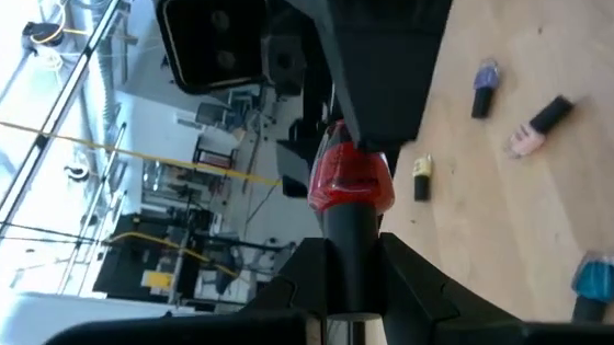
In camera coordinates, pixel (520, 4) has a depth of 363mm.
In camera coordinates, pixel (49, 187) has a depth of 4246mm.
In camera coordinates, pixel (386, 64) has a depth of 80mm.
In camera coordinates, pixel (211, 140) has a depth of 5977mm.
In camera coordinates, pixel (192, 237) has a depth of 2793mm.
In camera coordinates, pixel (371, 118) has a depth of 75mm.
